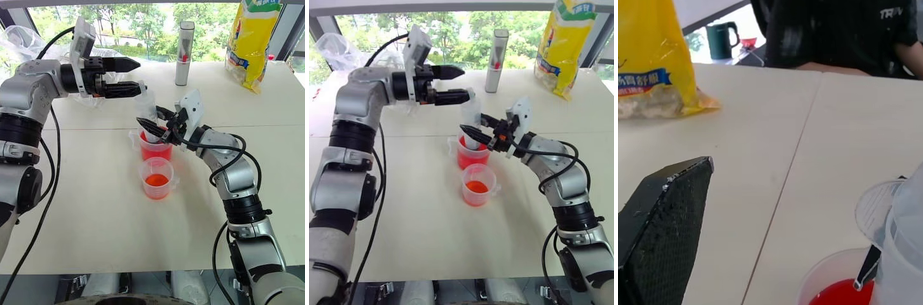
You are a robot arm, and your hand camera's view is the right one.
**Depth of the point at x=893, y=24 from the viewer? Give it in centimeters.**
The depth is 91.8 centimeters.

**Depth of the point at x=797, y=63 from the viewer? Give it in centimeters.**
The depth is 87.5 centimeters.

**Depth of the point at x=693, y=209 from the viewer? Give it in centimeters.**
The depth is 8.5 centimeters.

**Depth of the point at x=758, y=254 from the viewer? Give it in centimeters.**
The depth is 33.9 centimeters.

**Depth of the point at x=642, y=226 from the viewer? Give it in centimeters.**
The depth is 6.4 centimeters.

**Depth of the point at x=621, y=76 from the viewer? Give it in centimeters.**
The depth is 47.8 centimeters.

